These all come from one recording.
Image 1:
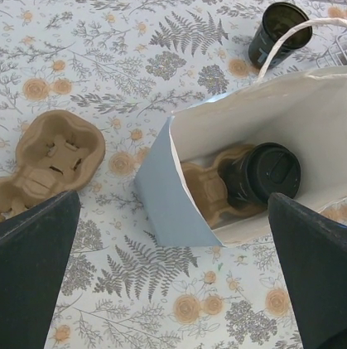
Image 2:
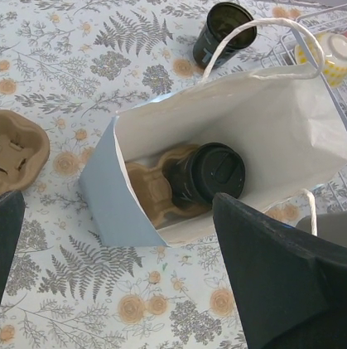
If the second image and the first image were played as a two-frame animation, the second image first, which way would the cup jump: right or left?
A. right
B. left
A. right
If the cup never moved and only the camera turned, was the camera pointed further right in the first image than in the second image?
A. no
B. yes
A. no
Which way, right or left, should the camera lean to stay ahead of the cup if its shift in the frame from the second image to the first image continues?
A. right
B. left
A. right
